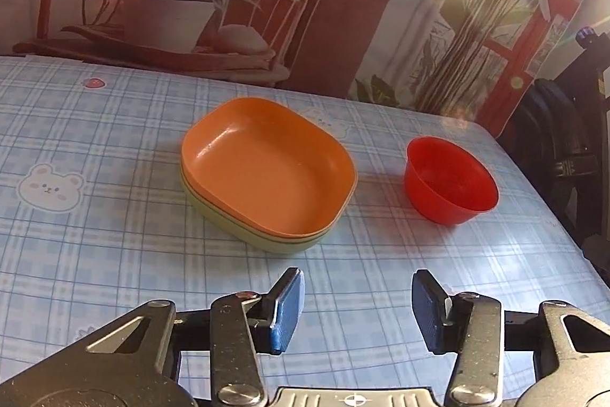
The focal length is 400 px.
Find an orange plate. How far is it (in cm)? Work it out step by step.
Location: (268, 166)
Endpoints: (196, 123), (339, 211)
Apparent size = sqrt((339 - 196)^2 + (211 - 123)^2) = 168 px
Physical size ≈ 14.5 cm
Distance from the camera = focal length * physical size / apparent size = 400 * 14.5 / 168 = 34.5 cm
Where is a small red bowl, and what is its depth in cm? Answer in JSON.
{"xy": [451, 181], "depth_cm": 46.2}
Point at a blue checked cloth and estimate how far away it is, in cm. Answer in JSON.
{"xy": [44, 153], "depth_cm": 28.6}
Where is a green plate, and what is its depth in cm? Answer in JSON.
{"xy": [236, 230], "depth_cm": 29.5}
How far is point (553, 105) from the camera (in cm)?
82.5
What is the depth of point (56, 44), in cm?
44.6
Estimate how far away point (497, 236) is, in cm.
45.1
